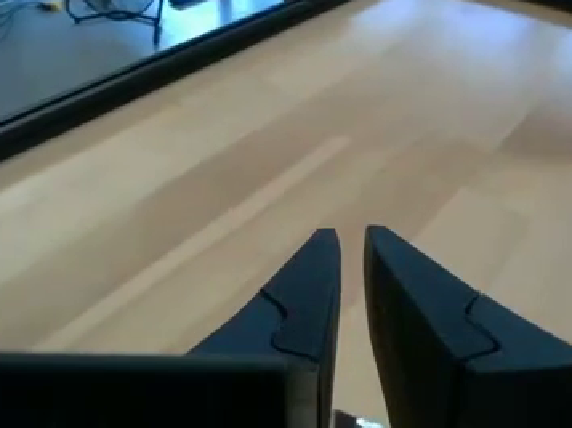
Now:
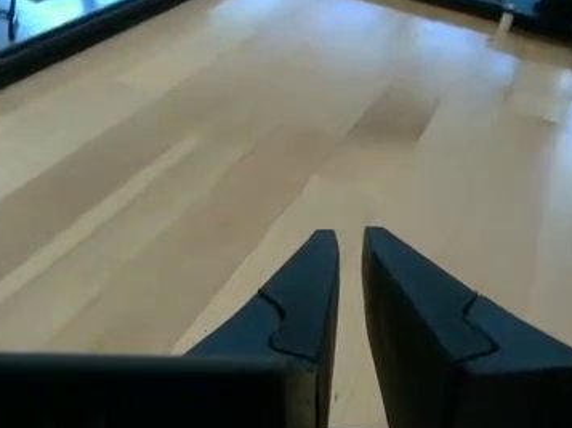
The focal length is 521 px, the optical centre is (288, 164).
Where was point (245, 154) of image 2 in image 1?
[390, 161]
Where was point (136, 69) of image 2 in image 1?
[285, 73]
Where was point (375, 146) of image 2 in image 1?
[527, 163]
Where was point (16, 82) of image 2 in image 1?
[178, 80]
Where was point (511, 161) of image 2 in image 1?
out of view
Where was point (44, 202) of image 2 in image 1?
[201, 191]
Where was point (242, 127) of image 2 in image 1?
[387, 134]
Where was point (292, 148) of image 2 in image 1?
[438, 158]
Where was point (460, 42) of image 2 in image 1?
out of view
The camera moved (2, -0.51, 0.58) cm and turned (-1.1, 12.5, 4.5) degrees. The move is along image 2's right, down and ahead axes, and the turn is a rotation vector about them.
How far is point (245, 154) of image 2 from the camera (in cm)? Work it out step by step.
Same point in image 1: (390, 161)
Lens distortion: small
Corrected for the turn = (390, 161) rotated by (1.1, -12.5, -4.5) degrees = (274, 148)
Parallax in x = 274 - 245 = 29 px
Pixels from centre = 274 - 288 = -14 px
Depth = (focal length · move right - pixels from centre · move ahead) / parallax = (521 · 2 - (-14) · 0.58) / 29 = (1042 - (-8.12)) / 29 = 1050.12 / 29 = 36.2 cm
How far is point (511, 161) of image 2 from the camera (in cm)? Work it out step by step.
Same point in image 1: out of view, so can't triangulate
Depth by eye ≈ 37.6 cm
